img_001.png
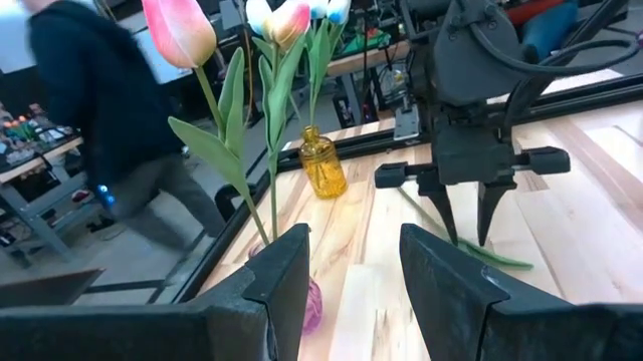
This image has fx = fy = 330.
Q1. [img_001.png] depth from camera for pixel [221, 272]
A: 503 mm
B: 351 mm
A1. A: 503 mm

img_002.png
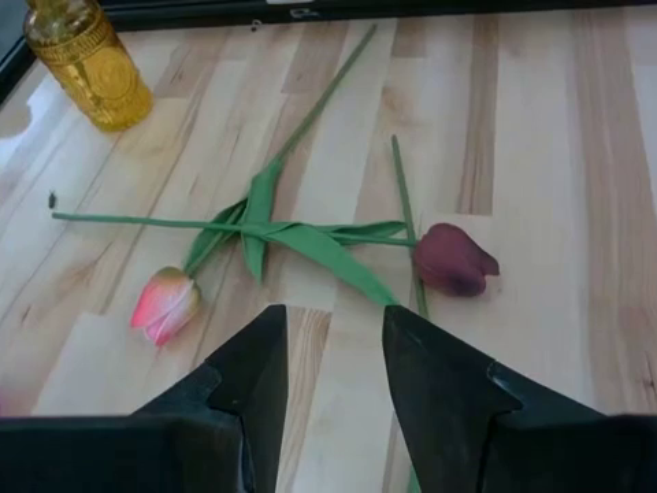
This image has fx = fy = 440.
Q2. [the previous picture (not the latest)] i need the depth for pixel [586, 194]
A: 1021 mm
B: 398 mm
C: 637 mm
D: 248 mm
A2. B: 398 mm

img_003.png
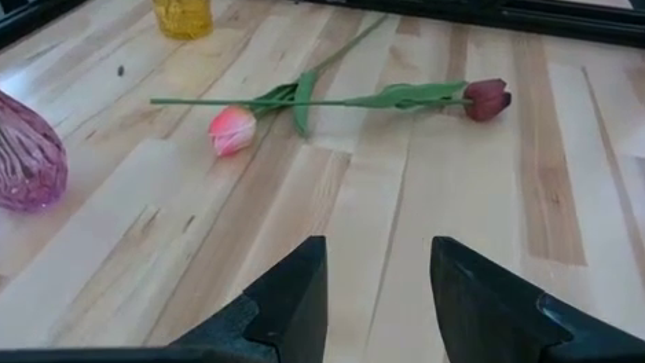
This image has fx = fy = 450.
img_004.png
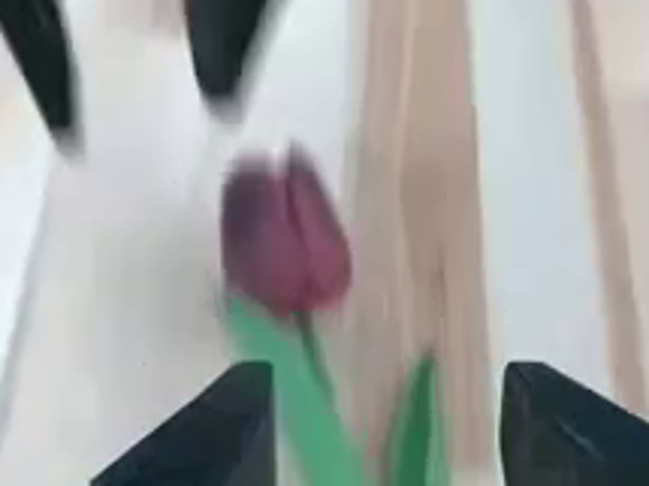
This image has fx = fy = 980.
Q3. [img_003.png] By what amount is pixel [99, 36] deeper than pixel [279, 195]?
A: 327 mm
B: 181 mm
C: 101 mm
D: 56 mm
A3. B: 181 mm

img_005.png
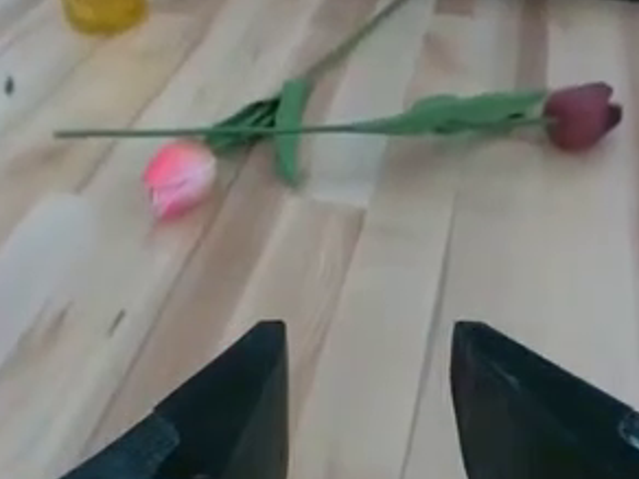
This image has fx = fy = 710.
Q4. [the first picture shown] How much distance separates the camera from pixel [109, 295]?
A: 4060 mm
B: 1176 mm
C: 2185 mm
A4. C: 2185 mm

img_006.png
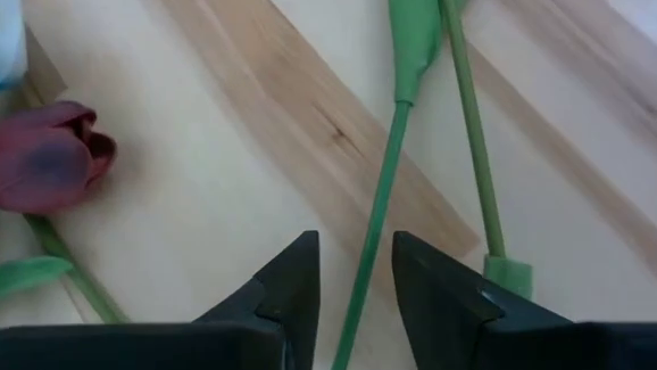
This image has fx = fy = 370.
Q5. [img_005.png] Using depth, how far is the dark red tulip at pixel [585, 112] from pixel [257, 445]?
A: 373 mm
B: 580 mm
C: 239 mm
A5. A: 373 mm

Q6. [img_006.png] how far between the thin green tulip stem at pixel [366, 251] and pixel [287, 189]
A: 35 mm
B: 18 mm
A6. A: 35 mm

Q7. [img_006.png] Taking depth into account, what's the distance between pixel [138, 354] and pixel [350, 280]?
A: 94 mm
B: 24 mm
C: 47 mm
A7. A: 94 mm

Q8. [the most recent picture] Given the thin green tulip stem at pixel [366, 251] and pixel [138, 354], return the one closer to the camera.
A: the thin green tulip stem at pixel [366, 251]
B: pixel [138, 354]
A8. B: pixel [138, 354]

